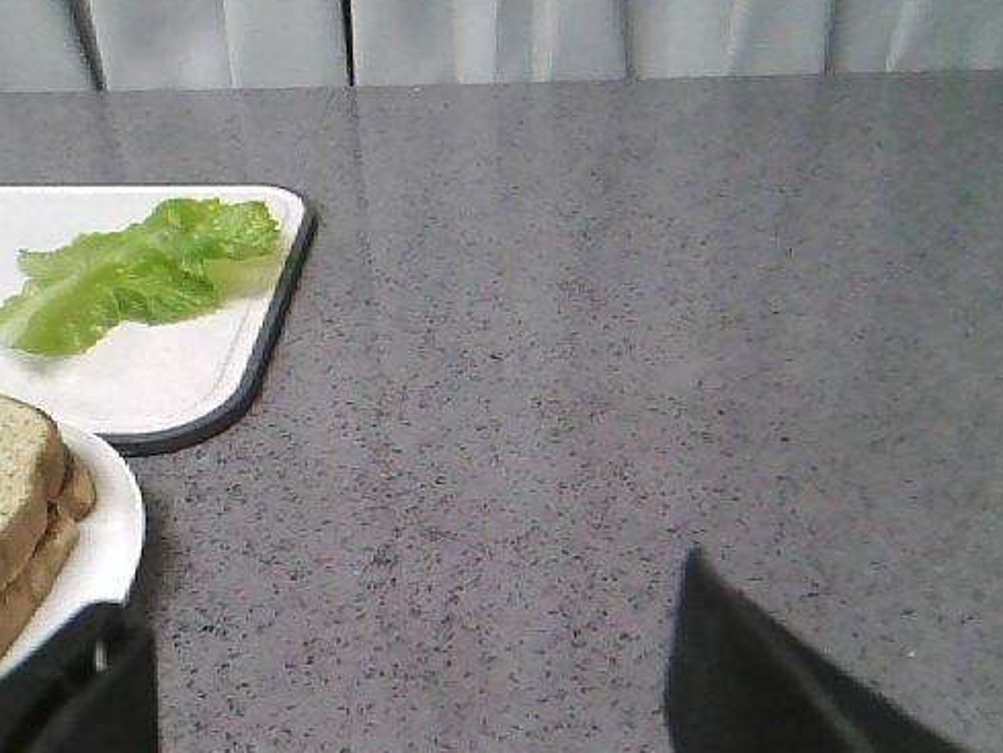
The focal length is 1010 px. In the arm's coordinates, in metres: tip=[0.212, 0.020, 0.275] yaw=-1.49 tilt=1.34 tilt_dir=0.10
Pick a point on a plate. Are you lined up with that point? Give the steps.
Plate: pixel (107, 538)
Going straight down, the gripper lands: below the image
Gap right in the image ≈ -0.117 m
Gap up in the image ≈ 0.190 m
Image right, in the arm's axes = (cos(yaw), sin(yaw)) = (cos(-1.49), sin(-1.49)) = (0.081, -0.997)
Image up, in the arm's axes = (-sin(yaw), cos(yaw)) = (0.997, 0.081)
Move = gap right × image right + gap up × image up = -0.117 × (0.081, -0.997) + 0.190 × (0.997, 0.081) = (0.180, 0.132) m
Goal = tip + move = (0.212, 0.020) + (0.180, 0.132) = (0.392, 0.152) m
Length of the move = √(0.180² + 0.132²) = 0.223 m
Lined up (within 0.02 m)? 0.223 ≥ 0.02, so no
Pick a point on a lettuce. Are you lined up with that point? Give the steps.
Lettuce: pixel (136, 273)
Going straight down, the gripper lands: below the image
Gap right in the image ≈ -0.137 m
Gap up in the image ≈ 0.358 m
Image right, in the arm's axes = (cos(yaw), sin(yaw)) = (cos(-1.49), sin(-1.49)) = (0.081, -0.997)
Image up, in the arm's axes = (-sin(yaw), cos(yaw)) = (0.997, 0.081)
Move = gap right × image right + gap up × image up = -0.137 × (0.081, -0.997) + 0.358 × (0.997, 0.081) = (0.346, 0.166) m
Goal = tip + move = (0.212, 0.020) + (0.346, 0.166) = (0.558, 0.186) m
Length of the move = √(0.346² + 0.166²) = 0.384 m
Lined up (within 0.02 m)? 0.384 ≥ 0.02, so no
